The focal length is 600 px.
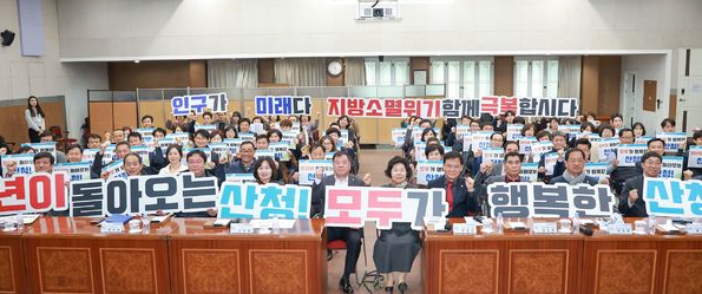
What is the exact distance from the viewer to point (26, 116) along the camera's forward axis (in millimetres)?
13401

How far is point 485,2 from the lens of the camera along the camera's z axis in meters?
15.7

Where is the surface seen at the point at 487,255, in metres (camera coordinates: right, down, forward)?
(1.15, 0.92, 5.03)

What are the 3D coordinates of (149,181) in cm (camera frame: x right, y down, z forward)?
(-198, 34, 589)

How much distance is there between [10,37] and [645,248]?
1393 centimetres

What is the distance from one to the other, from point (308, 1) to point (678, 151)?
396 inches

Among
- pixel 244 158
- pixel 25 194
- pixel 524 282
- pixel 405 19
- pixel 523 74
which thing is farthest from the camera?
pixel 523 74

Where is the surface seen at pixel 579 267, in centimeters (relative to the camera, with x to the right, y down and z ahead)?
(193, 101, 502)

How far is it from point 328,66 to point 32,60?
7.90 metres

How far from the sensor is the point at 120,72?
18.5 m

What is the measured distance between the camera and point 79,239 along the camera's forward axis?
522 cm

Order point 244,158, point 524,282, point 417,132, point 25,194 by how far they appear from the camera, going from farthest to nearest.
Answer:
point 417,132 > point 244,158 > point 25,194 > point 524,282

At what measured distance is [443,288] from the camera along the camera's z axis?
5.13 meters

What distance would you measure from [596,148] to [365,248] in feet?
14.6

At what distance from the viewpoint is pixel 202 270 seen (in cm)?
522

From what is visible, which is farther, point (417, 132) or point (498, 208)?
point (417, 132)

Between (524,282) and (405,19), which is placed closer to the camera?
(524,282)

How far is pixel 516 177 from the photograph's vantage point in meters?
6.53

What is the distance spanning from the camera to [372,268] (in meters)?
6.46

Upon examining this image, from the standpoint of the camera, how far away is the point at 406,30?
52.1 ft

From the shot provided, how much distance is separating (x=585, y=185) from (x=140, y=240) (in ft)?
13.6

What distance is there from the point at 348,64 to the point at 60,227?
13.5m

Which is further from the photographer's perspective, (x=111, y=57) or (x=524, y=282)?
(x=111, y=57)
